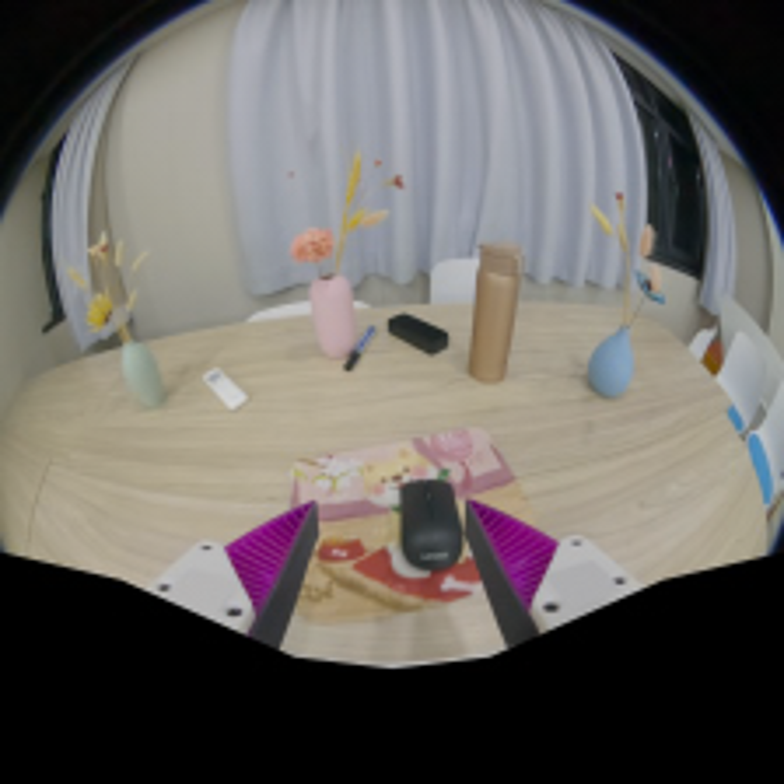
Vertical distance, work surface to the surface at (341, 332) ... 2.2 inches
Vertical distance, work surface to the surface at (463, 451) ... 0.0 inches
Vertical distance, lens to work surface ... 11.7 inches
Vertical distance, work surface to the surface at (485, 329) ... 3.7 inches
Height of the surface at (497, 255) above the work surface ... 8.1 inches
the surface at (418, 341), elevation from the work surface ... 0.7 inches
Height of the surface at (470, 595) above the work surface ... 0.0 inches
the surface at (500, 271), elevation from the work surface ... 7.3 inches
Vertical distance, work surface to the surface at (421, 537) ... 1.6 inches
